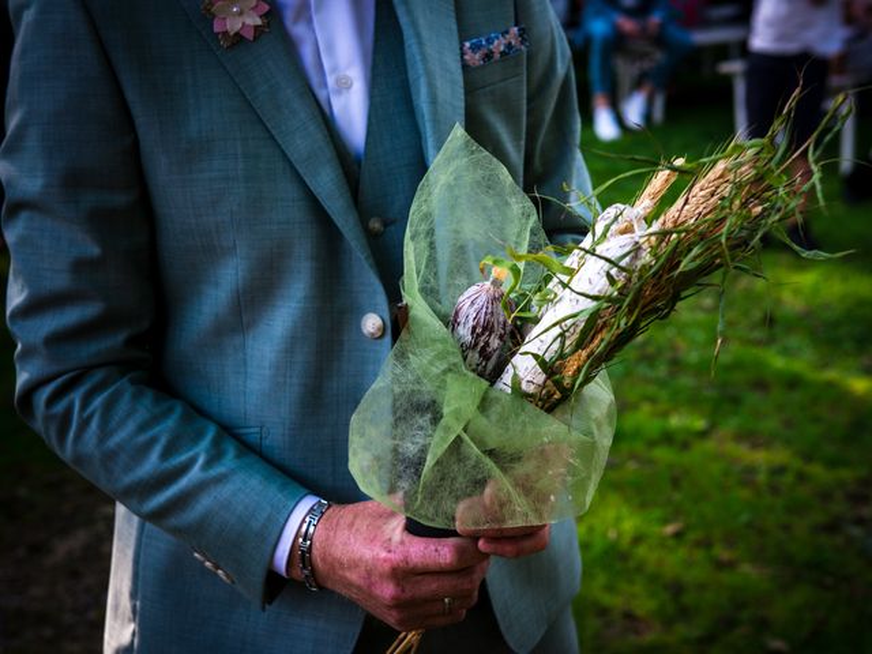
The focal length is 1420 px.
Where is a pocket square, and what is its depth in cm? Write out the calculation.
Location: (493, 47)
Edges: (461, 57), (526, 36)
Span in pixels = √((526 - 461)² + (57 - 36)²) = 68 px
Actual span ≈ 6.4 cm
Distance = focal length · actual span / span in pixels = 1420 · 6.4 / 68 = 133.6 cm
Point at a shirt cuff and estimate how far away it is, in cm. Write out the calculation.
Location: (290, 533)
Edges: (274, 571), (309, 493)
Span in pixels = √((309 - 274)² + (571 - 493)²) = 85 px
Actual span ≈ 7.3 cm
Distance = focal length · actual span / span in pixels = 1420 · 7.3 / 85 = 122.0 cm
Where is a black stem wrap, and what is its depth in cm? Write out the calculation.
Location: (428, 530)
Edges: (406, 525), (459, 534)
Span in pixels = √((459 - 406)² + (534 - 525)²) = 54 px
Actual span ≈ 4.4 cm
Distance = focal length · actual span / span in pixels = 1420 · 4.4 / 54 = 115.7 cm
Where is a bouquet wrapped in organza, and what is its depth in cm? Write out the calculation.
Location: (541, 327)
Edges: (365, 491), (782, 123)
Span in pixels = √((782 - 365)² + (491 - 123)²) = 556 px
Actual span ≈ 43.1 cm
Distance = focal length · actual span / span in pixels = 1420 · 43.1 / 556 = 110.1 cm
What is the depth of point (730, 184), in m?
1.037
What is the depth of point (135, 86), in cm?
119.9
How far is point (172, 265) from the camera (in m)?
1.244
